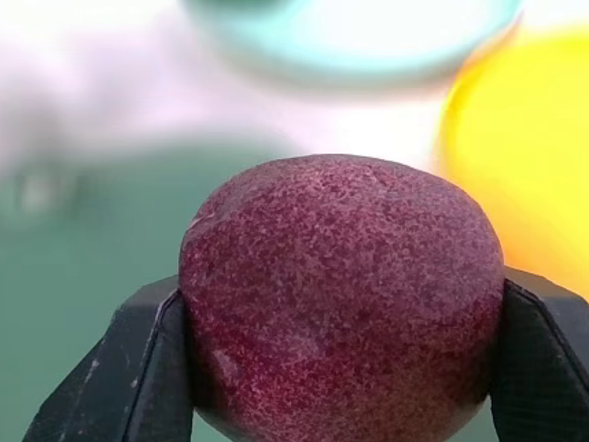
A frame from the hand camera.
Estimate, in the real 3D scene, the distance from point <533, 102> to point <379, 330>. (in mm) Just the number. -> 231
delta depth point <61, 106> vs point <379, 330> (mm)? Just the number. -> 190
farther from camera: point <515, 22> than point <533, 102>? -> Yep.
